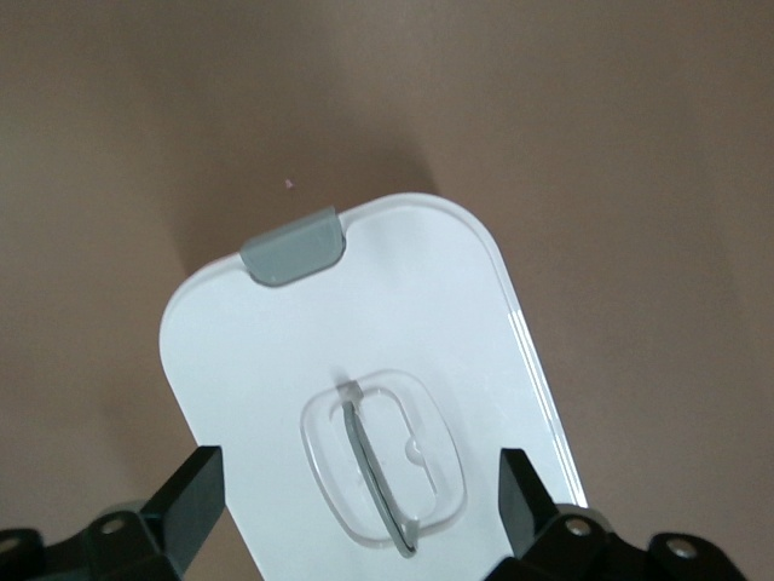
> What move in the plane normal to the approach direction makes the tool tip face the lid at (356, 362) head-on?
Left by 12 millimeters, up by 8 millimeters
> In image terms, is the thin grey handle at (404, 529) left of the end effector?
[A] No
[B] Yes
[A]
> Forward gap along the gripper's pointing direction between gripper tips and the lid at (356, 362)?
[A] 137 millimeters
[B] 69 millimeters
[A]
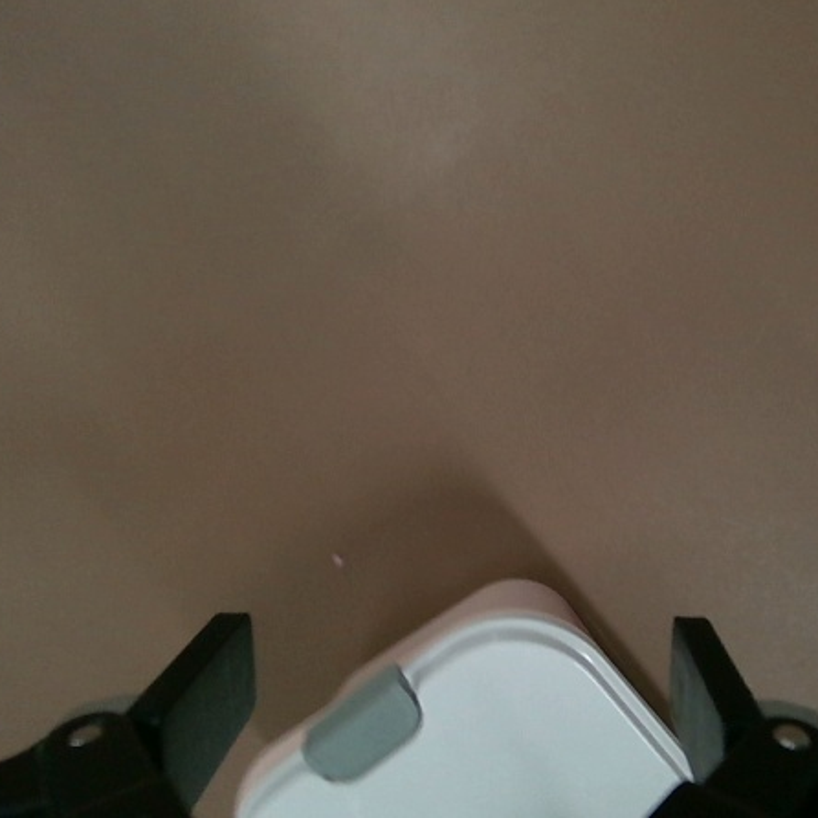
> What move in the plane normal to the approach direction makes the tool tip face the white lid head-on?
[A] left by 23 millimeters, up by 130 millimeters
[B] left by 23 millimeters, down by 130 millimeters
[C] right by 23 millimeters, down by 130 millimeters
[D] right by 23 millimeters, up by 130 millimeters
[C]
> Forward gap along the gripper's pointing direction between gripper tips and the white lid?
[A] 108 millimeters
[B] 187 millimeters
[B]
